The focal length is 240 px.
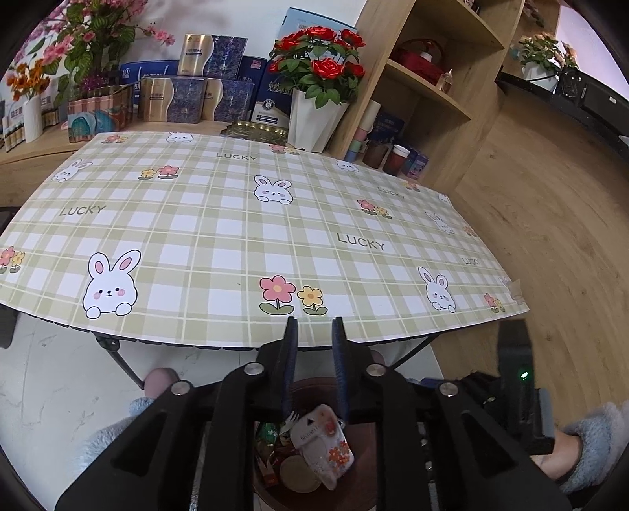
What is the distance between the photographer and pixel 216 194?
0.36m

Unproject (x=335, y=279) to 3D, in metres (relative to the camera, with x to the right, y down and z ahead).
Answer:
(0.029, 0.024, 0.315)

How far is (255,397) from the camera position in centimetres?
6.7

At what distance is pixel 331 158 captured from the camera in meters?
0.64

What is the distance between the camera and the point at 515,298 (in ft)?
1.58

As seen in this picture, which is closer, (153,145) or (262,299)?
(262,299)

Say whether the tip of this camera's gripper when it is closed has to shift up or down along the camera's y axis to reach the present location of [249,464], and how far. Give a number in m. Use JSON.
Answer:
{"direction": "down", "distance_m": 0.017}

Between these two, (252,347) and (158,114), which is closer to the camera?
(252,347)

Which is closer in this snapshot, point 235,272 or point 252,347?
point 252,347

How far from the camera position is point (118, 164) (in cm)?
33.5

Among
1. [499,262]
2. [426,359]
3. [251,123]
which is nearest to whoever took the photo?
[499,262]

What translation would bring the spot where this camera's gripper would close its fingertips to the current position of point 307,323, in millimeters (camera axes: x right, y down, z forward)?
(-6, 32, 124)

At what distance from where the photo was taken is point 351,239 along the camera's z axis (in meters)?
0.39

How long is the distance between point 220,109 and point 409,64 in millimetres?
728

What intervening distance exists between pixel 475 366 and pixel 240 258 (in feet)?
2.99

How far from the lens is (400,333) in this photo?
285 mm

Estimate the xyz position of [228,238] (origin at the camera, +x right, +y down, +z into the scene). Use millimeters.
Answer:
(-110, -30, 303)

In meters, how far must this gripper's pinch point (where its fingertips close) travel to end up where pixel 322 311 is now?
0.14

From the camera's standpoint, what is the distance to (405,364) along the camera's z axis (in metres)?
0.83

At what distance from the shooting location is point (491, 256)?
2.025ft

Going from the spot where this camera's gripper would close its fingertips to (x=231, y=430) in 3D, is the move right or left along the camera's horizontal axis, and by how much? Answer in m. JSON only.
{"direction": "left", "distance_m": 0.021}

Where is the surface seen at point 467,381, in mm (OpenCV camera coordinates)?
(177, 138, 210)

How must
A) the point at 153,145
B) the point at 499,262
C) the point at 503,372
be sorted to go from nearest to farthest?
the point at 503,372 < the point at 153,145 < the point at 499,262

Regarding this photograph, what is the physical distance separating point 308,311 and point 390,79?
1037 mm

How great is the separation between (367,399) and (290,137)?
2.523 feet

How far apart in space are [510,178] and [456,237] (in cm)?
38.2

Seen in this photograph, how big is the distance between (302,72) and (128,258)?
598mm
